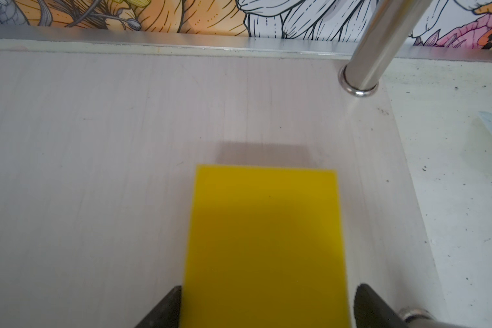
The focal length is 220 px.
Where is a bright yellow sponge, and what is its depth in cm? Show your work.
Pixel: (265, 256)
Endpoints: (184, 270), (345, 270)
Span in pixels = 345 - 184 = 161 px
Actual span ≈ 6.9 cm
Distance = focal length · actual span / span in pixels = 220 · 6.9 / 161 = 9.4 cm
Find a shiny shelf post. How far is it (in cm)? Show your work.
Pixel: (373, 36)
Endpoints: (370, 23), (402, 43)
Span in pixels = √((402 - 370)² + (43 - 23)²) = 38 px
Actual span ≈ 2.3 cm
Distance = focal length · actual span / span in pixels = 220 · 2.3 / 38 = 13.3 cm
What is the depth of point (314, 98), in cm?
16.0
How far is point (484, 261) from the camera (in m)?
0.19
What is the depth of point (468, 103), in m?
0.26
